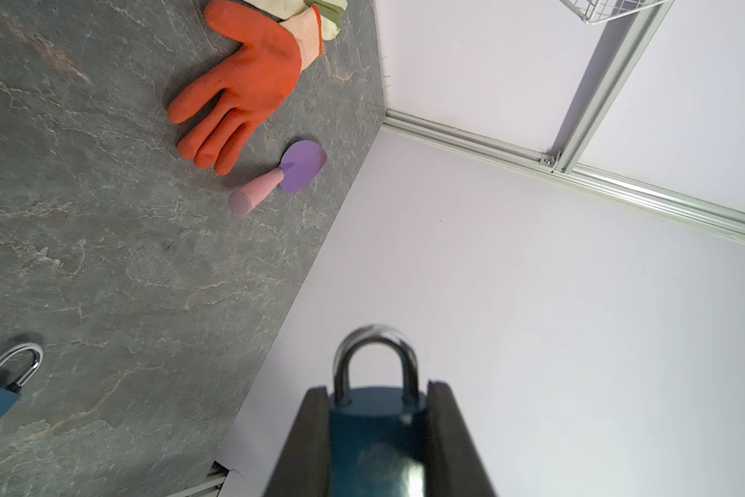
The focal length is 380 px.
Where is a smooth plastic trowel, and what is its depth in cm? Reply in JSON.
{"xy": [301, 166], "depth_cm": 53.6}
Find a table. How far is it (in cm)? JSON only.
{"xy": [0, 155], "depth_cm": 22.0}
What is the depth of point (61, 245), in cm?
26.9
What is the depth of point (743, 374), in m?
0.616
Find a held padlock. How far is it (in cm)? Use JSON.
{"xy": [377, 438], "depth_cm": 8.5}
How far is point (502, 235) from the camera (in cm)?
74.9
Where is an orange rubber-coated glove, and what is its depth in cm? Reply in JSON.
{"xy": [243, 85], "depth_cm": 36.0}
